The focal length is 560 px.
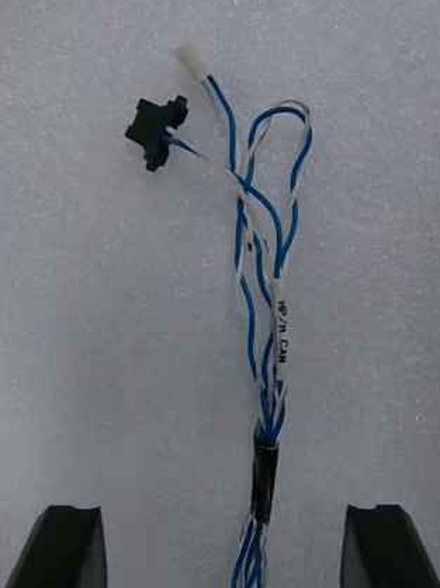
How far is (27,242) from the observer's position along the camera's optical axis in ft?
0.408

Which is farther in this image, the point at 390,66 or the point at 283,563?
the point at 283,563

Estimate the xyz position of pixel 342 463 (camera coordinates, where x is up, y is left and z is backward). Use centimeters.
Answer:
(-3.7, -2.7, -12.5)

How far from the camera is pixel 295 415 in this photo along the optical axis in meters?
0.124

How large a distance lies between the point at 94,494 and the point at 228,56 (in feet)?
0.336

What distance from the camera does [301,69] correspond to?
112mm

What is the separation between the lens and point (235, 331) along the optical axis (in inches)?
4.81

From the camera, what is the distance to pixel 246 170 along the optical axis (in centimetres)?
11.6

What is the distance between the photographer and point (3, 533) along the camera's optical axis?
13.6cm

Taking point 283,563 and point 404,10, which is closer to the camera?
point 404,10

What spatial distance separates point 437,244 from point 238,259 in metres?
0.042

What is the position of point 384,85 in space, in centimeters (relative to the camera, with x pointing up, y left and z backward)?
(4.3, -3.4, -11.1)

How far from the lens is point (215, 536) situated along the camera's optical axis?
0.130m

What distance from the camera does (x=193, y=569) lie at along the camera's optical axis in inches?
5.21

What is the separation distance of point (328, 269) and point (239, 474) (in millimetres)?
50

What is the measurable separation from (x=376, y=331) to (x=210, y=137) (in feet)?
0.178

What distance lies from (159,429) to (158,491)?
15mm

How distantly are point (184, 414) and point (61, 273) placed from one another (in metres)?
0.042

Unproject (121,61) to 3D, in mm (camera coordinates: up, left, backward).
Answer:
(50, 21, -116)

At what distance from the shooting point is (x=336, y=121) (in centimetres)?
11.3
